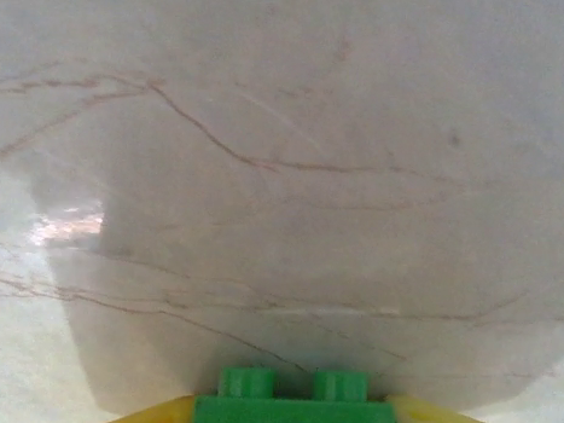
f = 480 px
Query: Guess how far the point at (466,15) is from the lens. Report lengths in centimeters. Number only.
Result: 5.5
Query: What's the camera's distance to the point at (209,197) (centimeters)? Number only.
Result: 6.5
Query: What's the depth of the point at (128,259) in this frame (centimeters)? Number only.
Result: 7.0
